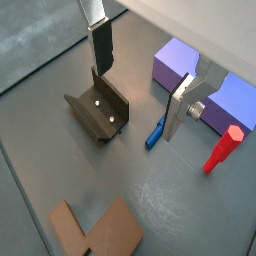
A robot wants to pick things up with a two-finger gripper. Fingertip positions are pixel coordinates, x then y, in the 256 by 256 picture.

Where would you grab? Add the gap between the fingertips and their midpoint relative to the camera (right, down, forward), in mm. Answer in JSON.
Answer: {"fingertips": [[213, 134], [237, 160]], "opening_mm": 44, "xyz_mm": [162, 23, 252]}

